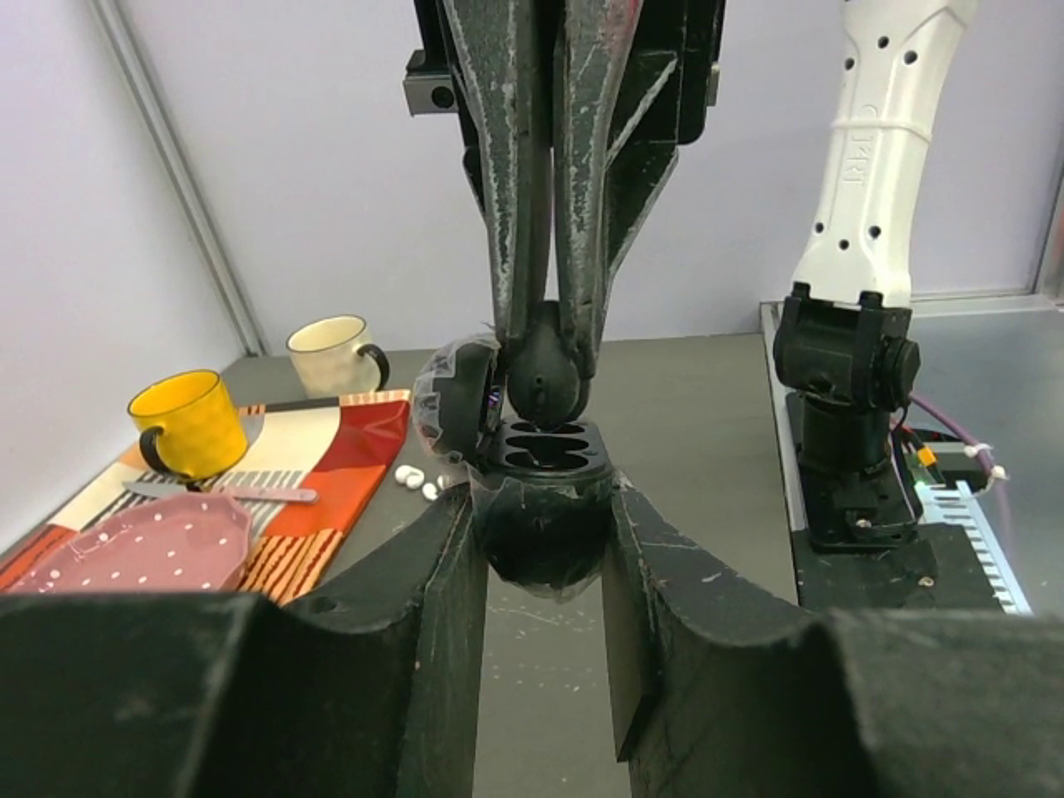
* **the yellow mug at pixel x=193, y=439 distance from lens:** 25 in
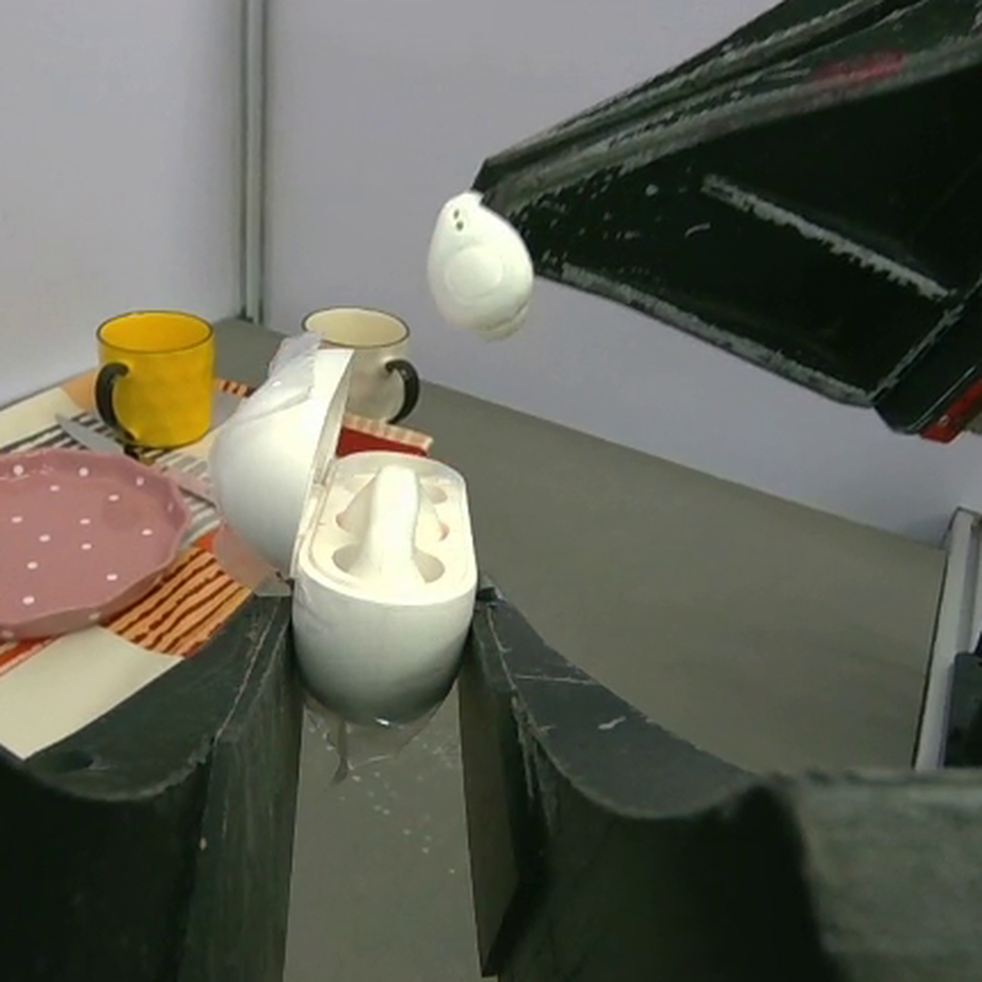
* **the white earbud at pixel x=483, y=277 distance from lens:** 5 in
